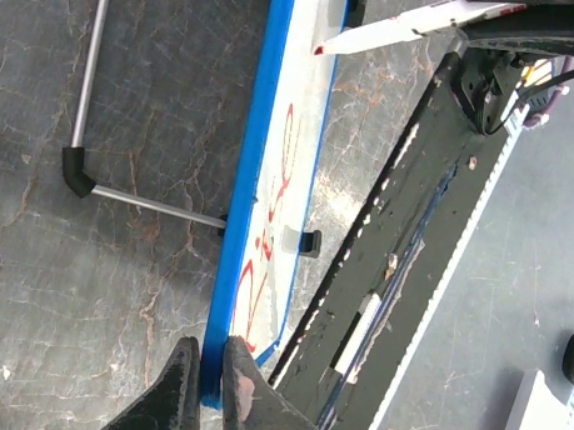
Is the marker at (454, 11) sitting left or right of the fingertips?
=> right
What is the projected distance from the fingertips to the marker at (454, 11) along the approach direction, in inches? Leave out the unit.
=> 4.3
